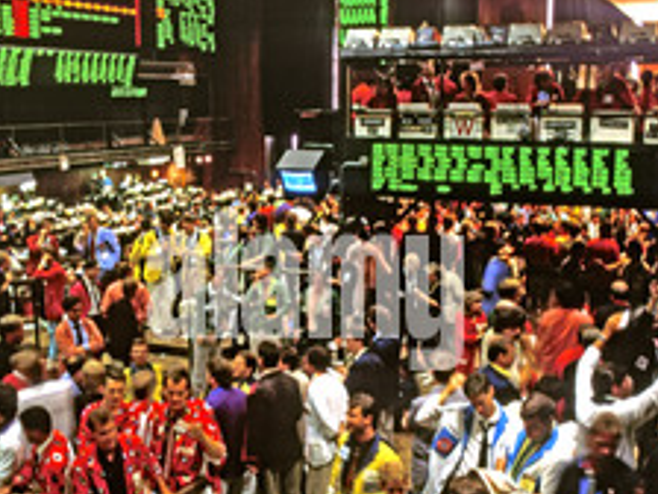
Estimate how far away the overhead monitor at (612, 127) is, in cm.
715.2
